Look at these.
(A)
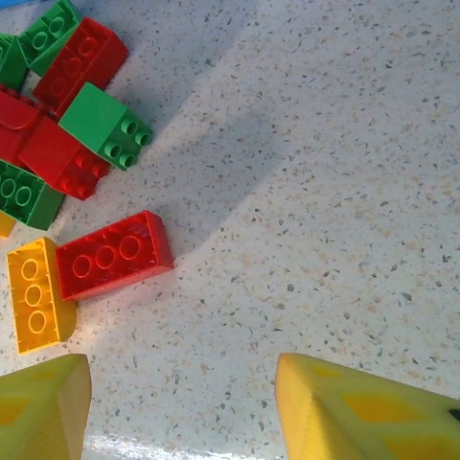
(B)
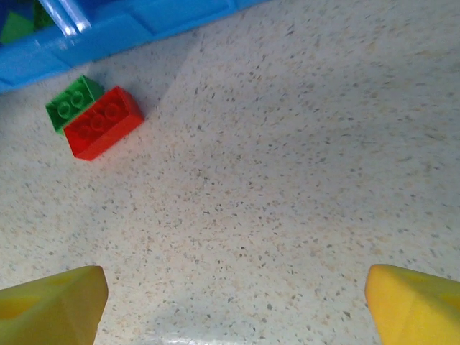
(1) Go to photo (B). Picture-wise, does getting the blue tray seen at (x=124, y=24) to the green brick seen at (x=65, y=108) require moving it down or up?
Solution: down
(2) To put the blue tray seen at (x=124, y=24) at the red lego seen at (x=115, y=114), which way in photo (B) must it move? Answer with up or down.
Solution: down
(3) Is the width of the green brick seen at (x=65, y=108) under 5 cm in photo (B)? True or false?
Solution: true
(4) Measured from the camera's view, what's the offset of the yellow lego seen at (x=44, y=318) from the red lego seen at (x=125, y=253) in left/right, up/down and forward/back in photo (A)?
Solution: 5.0 cm left, 3.9 cm down and 1.7 cm forward
